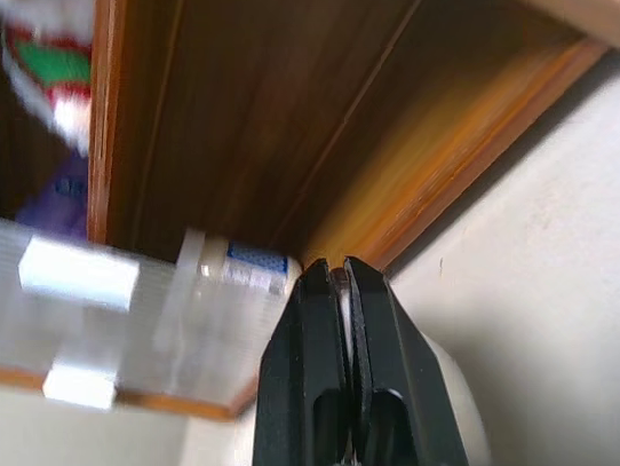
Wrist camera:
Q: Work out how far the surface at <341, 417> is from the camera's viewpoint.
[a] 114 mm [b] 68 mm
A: [b] 68 mm
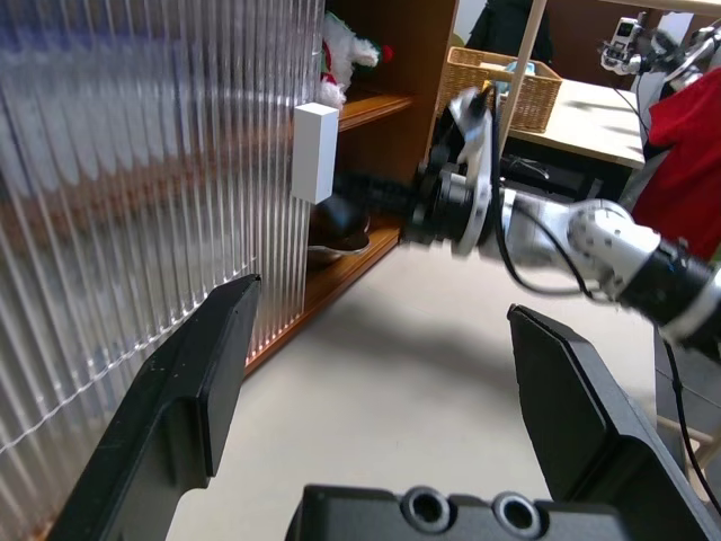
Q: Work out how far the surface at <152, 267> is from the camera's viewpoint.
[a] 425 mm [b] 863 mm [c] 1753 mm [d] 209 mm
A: [d] 209 mm
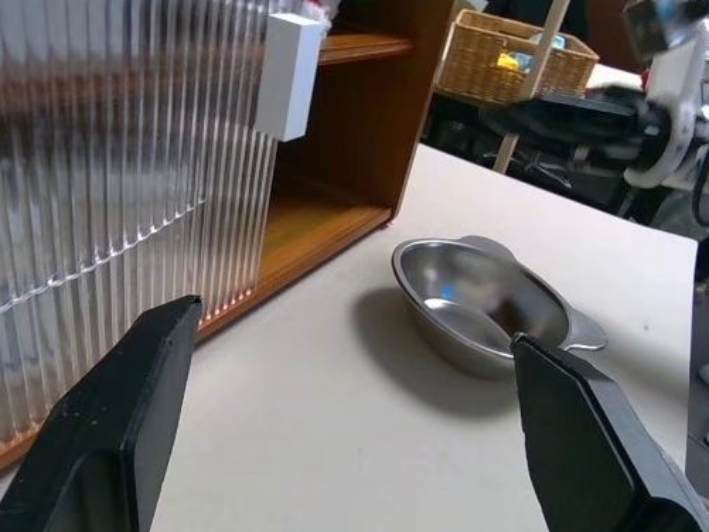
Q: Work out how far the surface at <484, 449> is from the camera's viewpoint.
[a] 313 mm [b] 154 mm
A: [a] 313 mm
